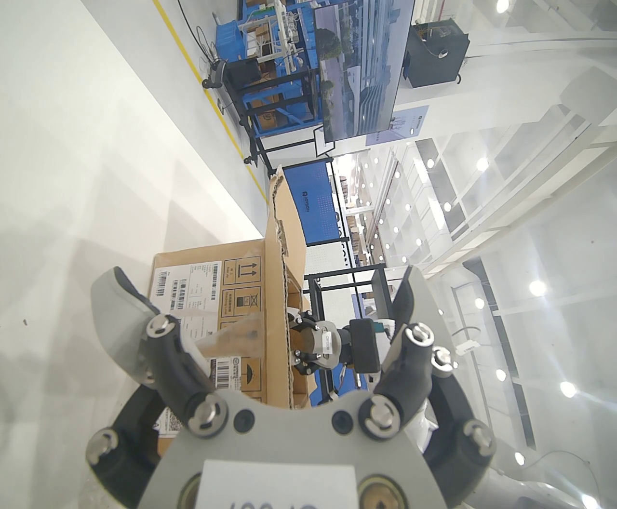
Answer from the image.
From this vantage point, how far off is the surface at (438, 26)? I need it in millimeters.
Roughly 2481 millimeters.
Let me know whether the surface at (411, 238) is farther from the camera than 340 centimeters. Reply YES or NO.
YES
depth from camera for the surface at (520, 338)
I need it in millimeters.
Roughly 4015 millimeters from the viewpoint.
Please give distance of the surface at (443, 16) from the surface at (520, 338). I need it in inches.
Around 213.7 inches, point to point.
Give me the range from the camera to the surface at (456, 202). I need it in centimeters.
Estimated at 460.5 centimeters.
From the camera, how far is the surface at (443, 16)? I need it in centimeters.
Its depth is about 288.7 centimeters.
